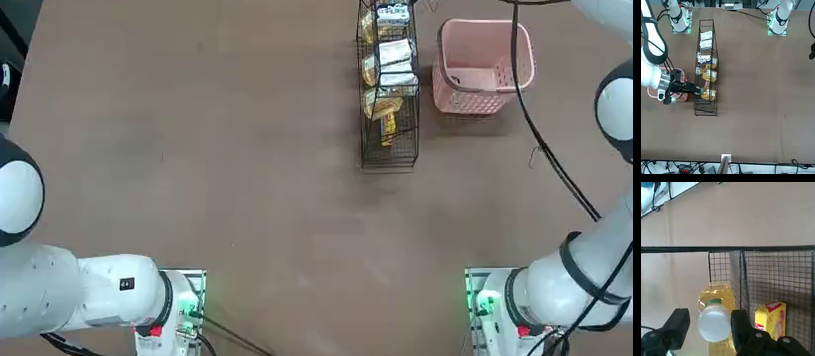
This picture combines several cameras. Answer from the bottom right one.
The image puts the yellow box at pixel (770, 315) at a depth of 0.321 meters.
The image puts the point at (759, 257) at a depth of 0.417 meters.
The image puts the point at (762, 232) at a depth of 0.404 meters.
